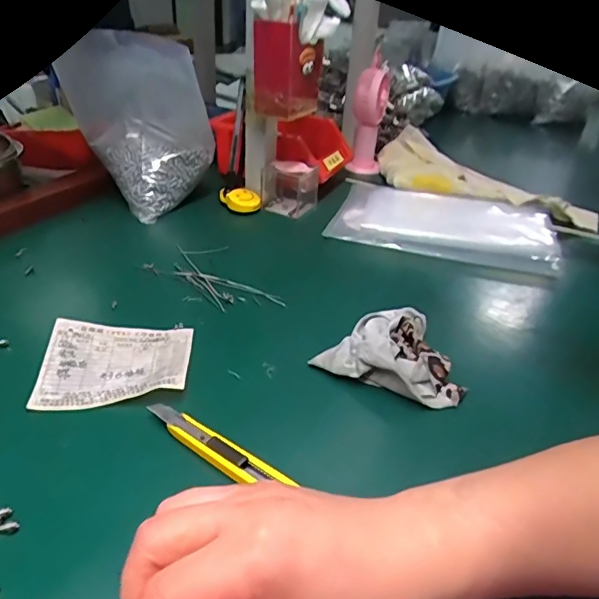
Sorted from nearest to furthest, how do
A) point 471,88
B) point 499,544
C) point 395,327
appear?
point 499,544 → point 395,327 → point 471,88

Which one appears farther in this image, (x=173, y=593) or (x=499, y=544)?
(x=499, y=544)

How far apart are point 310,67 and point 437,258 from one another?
261 mm

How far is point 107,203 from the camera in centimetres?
64.2

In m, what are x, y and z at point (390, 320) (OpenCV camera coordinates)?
(0.080, 0.018, 0.453)

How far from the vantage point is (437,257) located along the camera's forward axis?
1.884 feet

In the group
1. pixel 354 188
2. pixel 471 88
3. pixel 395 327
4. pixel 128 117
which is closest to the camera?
pixel 395 327

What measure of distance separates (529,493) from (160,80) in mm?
553

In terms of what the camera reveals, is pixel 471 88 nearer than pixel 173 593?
No

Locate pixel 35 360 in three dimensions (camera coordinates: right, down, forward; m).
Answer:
(-0.202, 0.047, 0.398)

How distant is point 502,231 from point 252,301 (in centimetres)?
31.3

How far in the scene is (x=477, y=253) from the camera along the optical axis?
0.581 m

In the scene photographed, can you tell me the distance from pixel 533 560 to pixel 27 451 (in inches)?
11.67

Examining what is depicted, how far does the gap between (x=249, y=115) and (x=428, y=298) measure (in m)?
0.313

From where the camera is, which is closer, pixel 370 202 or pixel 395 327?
pixel 395 327

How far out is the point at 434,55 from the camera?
161.9cm

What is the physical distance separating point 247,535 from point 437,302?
40.6 centimetres

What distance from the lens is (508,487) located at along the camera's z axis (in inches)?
10.12

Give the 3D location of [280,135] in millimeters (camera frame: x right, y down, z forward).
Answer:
(-25, -222, 703)

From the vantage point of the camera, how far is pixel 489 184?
742mm

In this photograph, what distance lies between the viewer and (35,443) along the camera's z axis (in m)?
0.338

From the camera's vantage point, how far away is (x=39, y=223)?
599mm

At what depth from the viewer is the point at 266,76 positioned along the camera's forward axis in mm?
582
